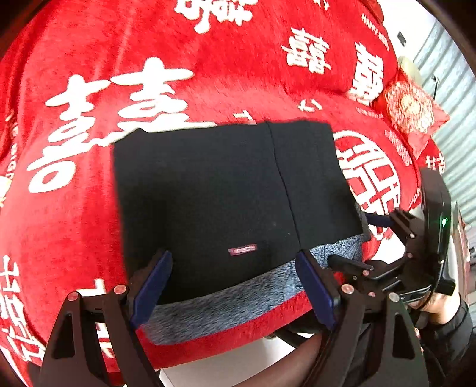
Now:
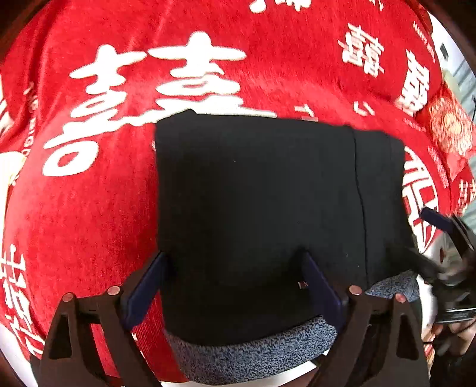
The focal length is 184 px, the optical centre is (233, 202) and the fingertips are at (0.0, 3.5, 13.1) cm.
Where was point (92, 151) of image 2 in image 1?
[70, 169]
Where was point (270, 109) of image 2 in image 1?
[211, 120]
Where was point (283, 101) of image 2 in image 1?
[223, 111]
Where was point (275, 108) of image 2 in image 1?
[215, 118]
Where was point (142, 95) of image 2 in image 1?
[107, 119]
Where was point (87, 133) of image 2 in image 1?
[64, 154]
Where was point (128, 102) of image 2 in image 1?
[96, 126]
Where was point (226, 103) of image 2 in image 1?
[174, 120]
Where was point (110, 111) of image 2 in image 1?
[82, 135]
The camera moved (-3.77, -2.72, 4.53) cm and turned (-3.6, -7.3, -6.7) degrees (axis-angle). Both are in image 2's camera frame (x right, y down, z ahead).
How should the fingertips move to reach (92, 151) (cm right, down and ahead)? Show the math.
Same point in image 1: (70, 169)
Lens distortion: too large to triangulate
Depth ≈ 17.3 cm
Right of the camera ≈ -17.6 cm
Down from the camera ≈ -6.4 cm
Offset = (right, down, depth) - fingertips = (-17.6, -6.4, 17.3) - (0.0, 3.5, 13.1) = (-17.6, -9.9, 4.2) cm
Would the fingertips close on that exact spot? no
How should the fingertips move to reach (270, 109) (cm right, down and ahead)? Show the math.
Same point in image 1: (211, 120)
Lens distortion: too large to triangulate
Depth ≈ 24.1 cm
Right of the camera ≈ 5.4 cm
Down from the camera ≈ -13.7 cm
Offset = (right, down, depth) - fingertips = (5.4, -13.7, 24.1) - (0.0, 3.5, 13.1) = (5.4, -17.2, 11.0) cm
Would the fingertips close on that exact spot? no
